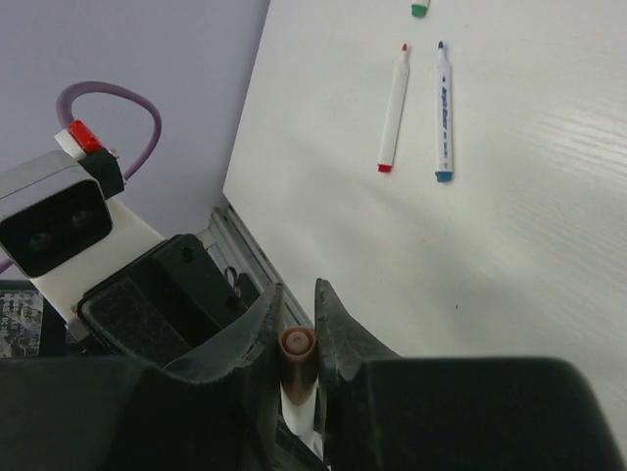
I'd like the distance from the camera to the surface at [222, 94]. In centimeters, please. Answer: Looks like 63.4 centimeters.
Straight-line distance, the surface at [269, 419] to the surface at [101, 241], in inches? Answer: Just about 5.2 inches.
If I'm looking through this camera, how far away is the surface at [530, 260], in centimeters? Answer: That's 23.7 centimeters.
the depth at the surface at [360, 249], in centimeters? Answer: Approximately 37.1 centimeters.
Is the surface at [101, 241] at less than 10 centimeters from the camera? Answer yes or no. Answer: No.
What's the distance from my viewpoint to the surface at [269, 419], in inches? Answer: Roughly 3.6 inches from the viewpoint.
